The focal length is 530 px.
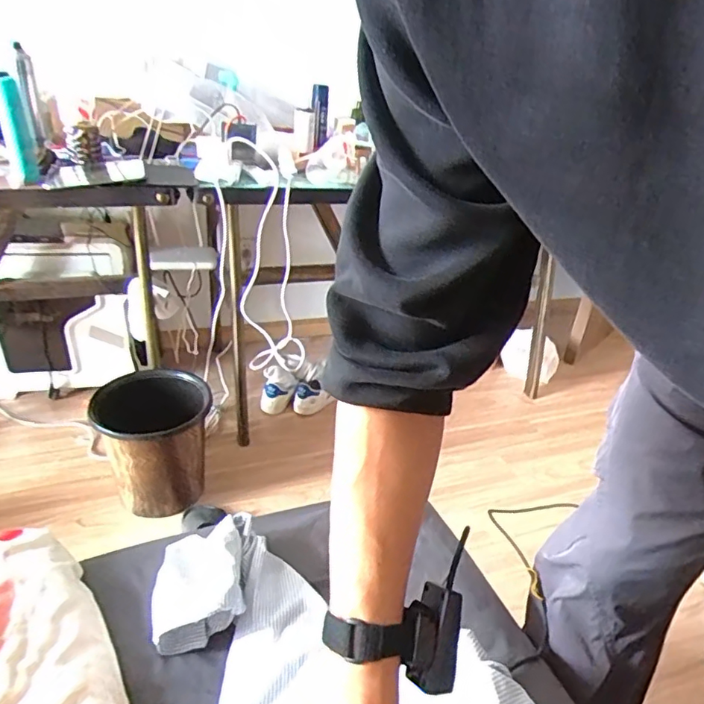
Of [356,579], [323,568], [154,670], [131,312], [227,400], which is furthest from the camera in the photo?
[227,400]

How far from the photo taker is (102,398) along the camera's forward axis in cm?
119.3

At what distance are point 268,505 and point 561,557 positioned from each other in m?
0.855

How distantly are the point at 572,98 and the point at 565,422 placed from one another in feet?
5.569

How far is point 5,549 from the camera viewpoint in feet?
1.985

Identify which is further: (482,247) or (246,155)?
(246,155)

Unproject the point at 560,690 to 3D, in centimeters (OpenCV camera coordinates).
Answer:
(24.1, 39.1, 61.3)

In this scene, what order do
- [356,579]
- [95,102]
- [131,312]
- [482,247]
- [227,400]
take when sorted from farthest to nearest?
1. [227,400]
2. [131,312]
3. [95,102]
4. [356,579]
5. [482,247]

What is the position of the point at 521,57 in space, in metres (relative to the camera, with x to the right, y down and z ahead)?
(0.072, -0.126, 0.227)

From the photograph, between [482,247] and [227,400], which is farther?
[227,400]

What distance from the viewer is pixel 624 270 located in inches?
10.45

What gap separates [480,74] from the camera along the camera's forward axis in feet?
0.780

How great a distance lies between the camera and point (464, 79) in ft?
0.792

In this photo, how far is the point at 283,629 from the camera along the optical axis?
56.9 centimetres

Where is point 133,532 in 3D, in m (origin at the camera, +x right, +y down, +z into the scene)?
(-0.526, 0.434, 1.281)

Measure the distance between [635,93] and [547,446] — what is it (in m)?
1.554

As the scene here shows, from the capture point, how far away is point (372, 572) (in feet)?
1.213

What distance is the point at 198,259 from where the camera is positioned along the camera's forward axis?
1.489m

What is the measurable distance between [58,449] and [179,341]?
0.488 metres

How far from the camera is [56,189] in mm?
1073

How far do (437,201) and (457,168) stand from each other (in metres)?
0.021

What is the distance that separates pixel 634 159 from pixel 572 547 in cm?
51.8

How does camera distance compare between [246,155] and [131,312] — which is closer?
[246,155]
